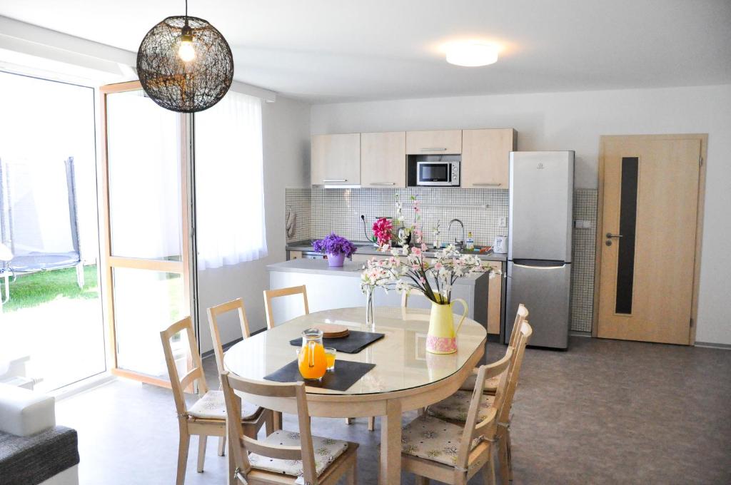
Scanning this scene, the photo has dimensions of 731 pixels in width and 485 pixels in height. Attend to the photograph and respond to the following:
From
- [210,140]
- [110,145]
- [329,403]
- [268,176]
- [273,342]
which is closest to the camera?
[329,403]

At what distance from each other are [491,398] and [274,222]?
148 inches

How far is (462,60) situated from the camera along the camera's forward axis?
3.99 metres

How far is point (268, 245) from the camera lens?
606cm

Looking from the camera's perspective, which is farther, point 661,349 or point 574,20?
point 661,349

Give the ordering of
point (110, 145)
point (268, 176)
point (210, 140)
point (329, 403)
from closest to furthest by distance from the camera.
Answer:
point (329, 403) < point (110, 145) < point (210, 140) < point (268, 176)

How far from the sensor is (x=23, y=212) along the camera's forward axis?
7.48 metres

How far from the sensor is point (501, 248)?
585cm

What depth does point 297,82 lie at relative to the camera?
17.3 ft

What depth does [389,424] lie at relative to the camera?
7.25 feet

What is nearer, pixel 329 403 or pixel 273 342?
pixel 329 403

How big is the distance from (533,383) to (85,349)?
475 cm

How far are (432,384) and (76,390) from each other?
10.5 feet

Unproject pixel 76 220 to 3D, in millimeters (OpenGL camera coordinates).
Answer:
(-4149, 313, -8031)

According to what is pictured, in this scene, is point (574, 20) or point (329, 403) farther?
point (574, 20)

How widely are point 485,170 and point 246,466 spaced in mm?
4239

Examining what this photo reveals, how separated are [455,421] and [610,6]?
235 cm

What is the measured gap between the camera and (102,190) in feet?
14.2

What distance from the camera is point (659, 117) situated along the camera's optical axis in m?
5.46

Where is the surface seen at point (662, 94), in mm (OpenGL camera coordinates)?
(2892, 1441, -5438)

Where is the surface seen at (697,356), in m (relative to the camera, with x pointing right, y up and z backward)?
(3.07, -1.06, -5.18)

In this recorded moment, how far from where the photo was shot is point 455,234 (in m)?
6.29

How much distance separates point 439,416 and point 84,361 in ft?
14.0
